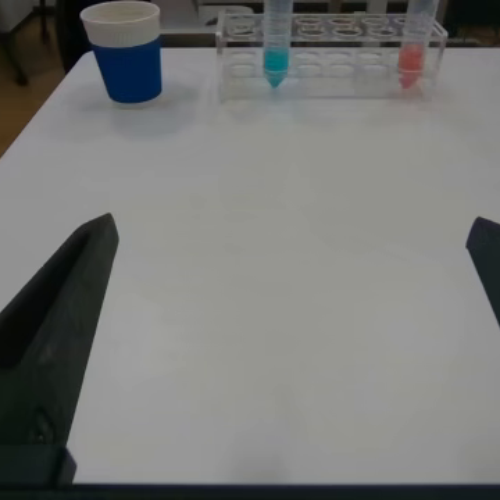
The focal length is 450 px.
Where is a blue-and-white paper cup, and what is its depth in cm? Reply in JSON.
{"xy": [136, 75], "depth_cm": 46.4}
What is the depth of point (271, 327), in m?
0.28
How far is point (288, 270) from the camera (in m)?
0.31
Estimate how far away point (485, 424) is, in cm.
23.3
